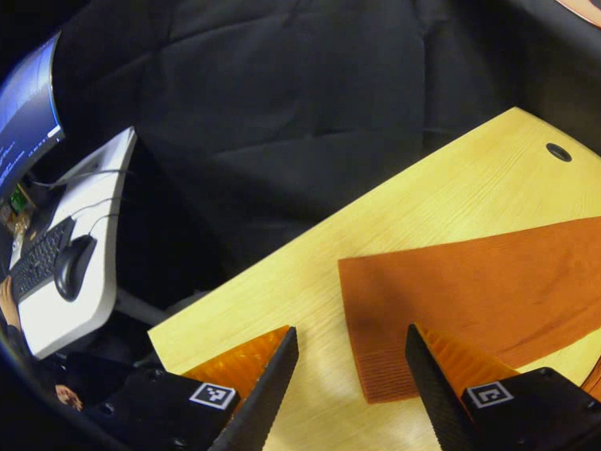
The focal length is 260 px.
Is the outstretched sleeve at 486,286 more in the foreground than the point at 461,355?
1. No 2. Yes
1. No
Distance from the point at 288,125 to the outstretched sleeve at 486,286?
1. 56.0 centimeters 2. 99.6 centimeters 3. 315.2 centimeters 4. 177.2 centimeters
1. 56.0 centimeters
whether the point at 288,125 is farther from the viewer than the point at 555,154
1. No 2. Yes
2. Yes
Of the two, the point at 211,237 and the point at 266,352, which one is farther back?
1. the point at 266,352 2. the point at 211,237
2. the point at 211,237
Report the depth value at the point at 319,206.
1. 50.7 centimeters 2. 79.6 centimeters
2. 79.6 centimeters
Camera distance of the point at 281,185?
1. 72.9 centimeters 2. 51.2 centimeters
1. 72.9 centimeters
